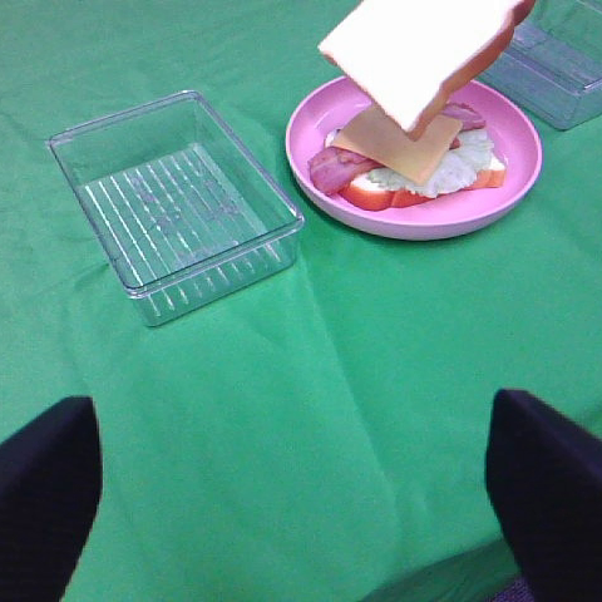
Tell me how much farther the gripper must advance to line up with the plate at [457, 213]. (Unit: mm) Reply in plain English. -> Around 379 millimeters to go.
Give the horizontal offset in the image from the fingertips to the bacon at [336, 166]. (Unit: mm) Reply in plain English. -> 44 millimeters right to line up with the bacon at [336, 166].
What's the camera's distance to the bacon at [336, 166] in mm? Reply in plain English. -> I'd say 508 millimeters.
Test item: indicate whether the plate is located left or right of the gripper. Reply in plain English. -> Right, that's it.
